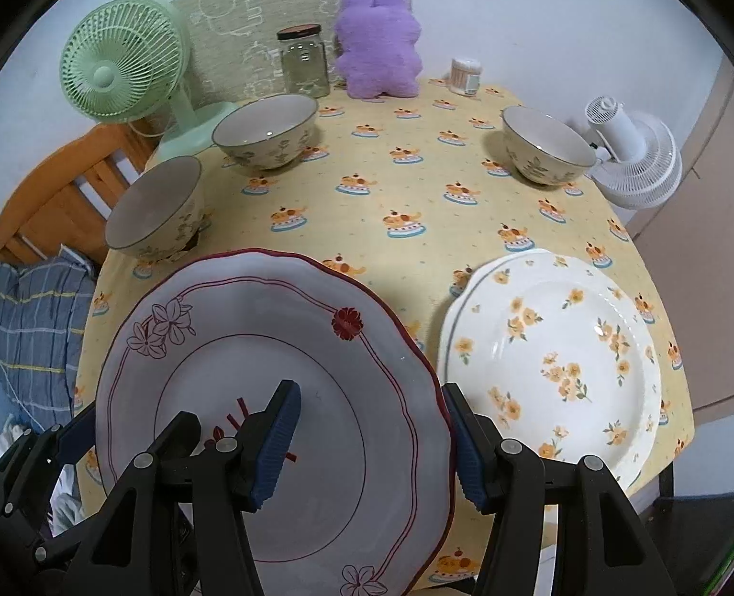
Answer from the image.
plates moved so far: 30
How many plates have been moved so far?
30 plates.

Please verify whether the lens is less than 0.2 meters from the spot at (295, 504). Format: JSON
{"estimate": true}

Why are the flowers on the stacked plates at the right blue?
They're actually yellow-orange, not blue.

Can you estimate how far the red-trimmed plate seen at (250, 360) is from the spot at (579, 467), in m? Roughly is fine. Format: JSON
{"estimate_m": 0.14}

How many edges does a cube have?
12 edges.

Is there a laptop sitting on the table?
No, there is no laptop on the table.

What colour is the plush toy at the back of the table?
Purple.

